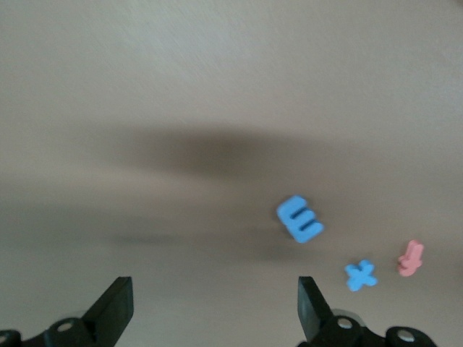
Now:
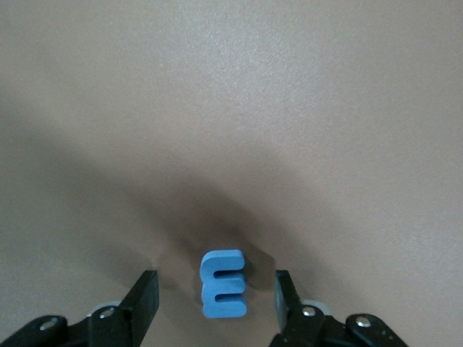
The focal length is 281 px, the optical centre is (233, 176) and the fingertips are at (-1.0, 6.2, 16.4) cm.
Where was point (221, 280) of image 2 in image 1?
[297, 218]
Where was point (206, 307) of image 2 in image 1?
[297, 237]
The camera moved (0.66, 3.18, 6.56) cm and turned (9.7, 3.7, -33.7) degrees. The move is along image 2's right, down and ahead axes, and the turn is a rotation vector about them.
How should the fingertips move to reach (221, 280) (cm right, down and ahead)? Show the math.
Same point in image 1: (297, 218)
Lens distortion: small
Corrected for the turn = (297, 218) rotated by (-9.7, -3.7, 33.7) degrees = (233, 290)
Shift in x = 233 − 221 = 12 px
Pixels from centre = 233 − 233 = 0 px
Depth = (focal length × move right − pixels from centre × move ahead) / shift = (281 × 0.66 − 0 × 6.56) / 12 = (185.46 − 0) / 12 = 185.46 / 12 = 15.5 cm
Right of the camera = (x − centre x) × depth / focal length = (221 − 233) × 15.5 / 281 = -0.7 cm
Down from the camera = (y − centre y) × depth / focal length = (280 − 176) × 15.5 / 281 = 5.7 cm
Offset = (right, down, depth) − fingertips = (-0.7, 5.7, 15.5) − (-1.0, 6.2, 16.4) = (0.3, -0.5, -0.9) cm
Is that point where the fingertips would close? yes
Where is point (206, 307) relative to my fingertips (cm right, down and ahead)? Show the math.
Same point in image 1: (297, 237)
Lens distortion: small
Corrected for the turn = (297, 237) rotated by (-9.7, -3.7, 33.7) degrees = (222, 308)
Shift in x = 222 − 206 = 16 px
Pixels from centre = 222 − 233 = -11 px
Depth = (focal length × move right − pixels from centre × move ahead) / shift = (281 × 0.66 − (-11) × 6.56) / 16 = (185.46 − (-72.16)) / 16 = 257.62 / 16 = 16.1 cm
Right of the camera = (x − centre x) × depth / focal length = (206 − 233) × 16.1 / 281 = -1.5 cm
Down from the camera = (y − centre y) × depth / focal length = (307 − 176) × 16.1 / 281 = 7.5 cm
Offset = (right, down, depth) − fingertips = (-1.5, 7.5, 16.1) − (-1.0, 6.2, 16.4) = (-0.5, 1.3, -0.3) cm
Is that point where the fingertips would close? maybe
